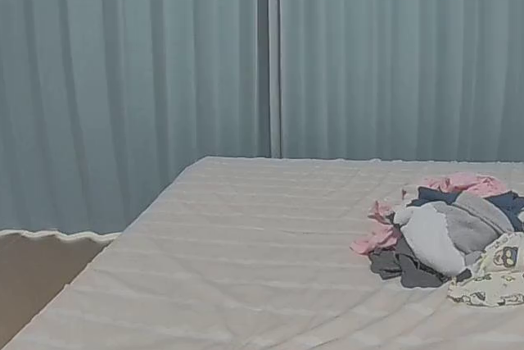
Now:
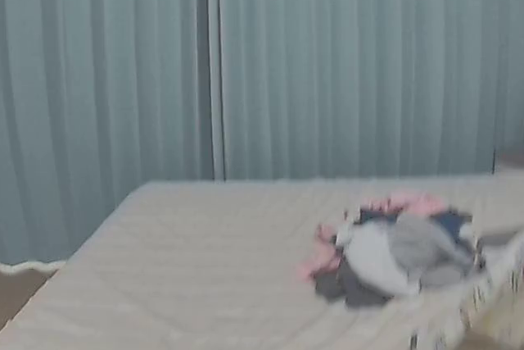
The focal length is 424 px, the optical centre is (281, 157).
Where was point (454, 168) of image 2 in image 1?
[514, 153]
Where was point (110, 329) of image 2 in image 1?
[166, 294]
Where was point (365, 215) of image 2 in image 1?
[423, 195]
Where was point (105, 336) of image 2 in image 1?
[160, 302]
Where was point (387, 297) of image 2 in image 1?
[444, 276]
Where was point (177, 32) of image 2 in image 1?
[236, 9]
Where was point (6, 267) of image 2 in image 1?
[65, 235]
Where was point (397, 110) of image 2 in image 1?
[457, 93]
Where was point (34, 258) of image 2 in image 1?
[91, 228]
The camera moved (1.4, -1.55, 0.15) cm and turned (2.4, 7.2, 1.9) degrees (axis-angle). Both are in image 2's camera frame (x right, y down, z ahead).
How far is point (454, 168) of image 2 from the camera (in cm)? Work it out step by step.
Same point in image 1: (514, 153)
Lens distortion: too large to triangulate
Estimated depth ≈ 192.9 cm
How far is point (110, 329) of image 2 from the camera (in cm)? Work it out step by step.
Same point in image 1: (166, 294)
Lens distortion: too large to triangulate
Estimated depth ≈ 62.0 cm
